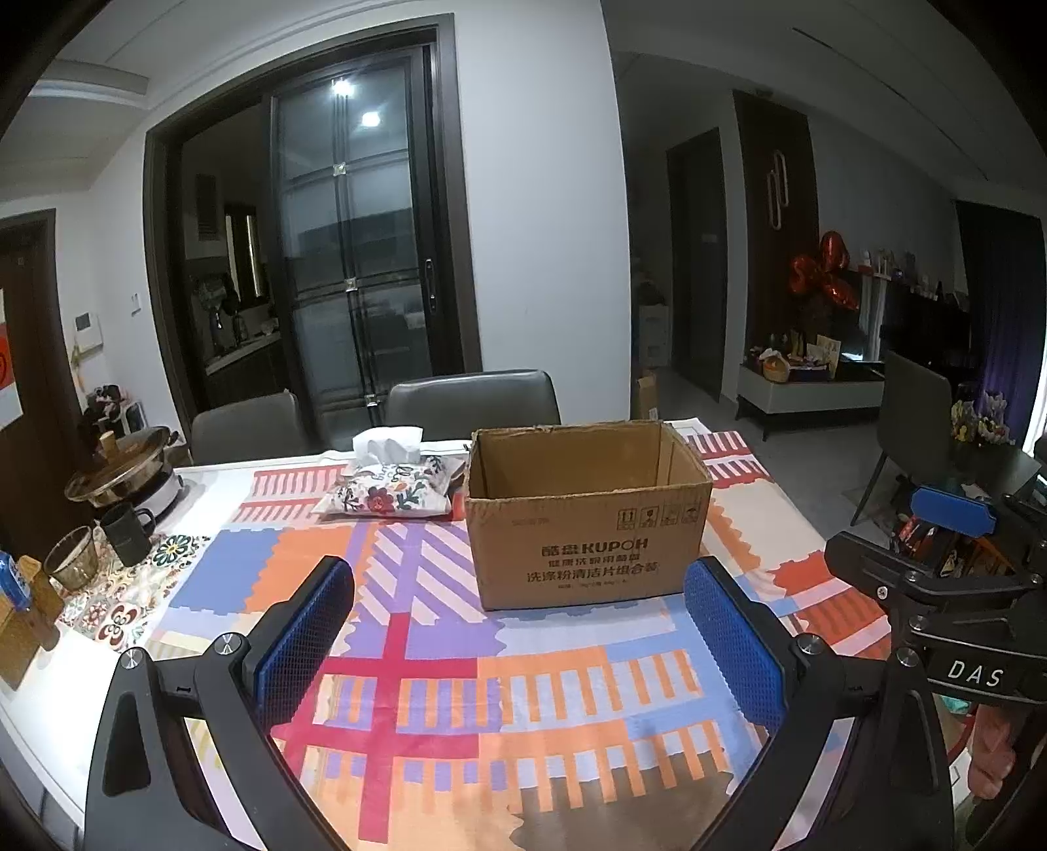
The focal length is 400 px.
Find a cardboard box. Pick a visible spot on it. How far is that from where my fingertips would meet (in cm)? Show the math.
Where the fingertips would meet: at (518, 550), depth ≈ 13.1 cm
Cardboard box: at (576, 515), depth ≈ 35.0 cm
Forward = object depth − fingertip depth = 35.0 − 13.1 = 21.9 cm
Right of the fingertips ≈ 5.1 cm
Down from the fingertips ≈ 2.7 cm
Total distance = √(forward² + right² + down²) = √(21.9² + 5.1² + 2.7²) = 22.6 cm
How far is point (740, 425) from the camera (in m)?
2.404
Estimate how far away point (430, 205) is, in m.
1.317
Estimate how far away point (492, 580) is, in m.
0.389
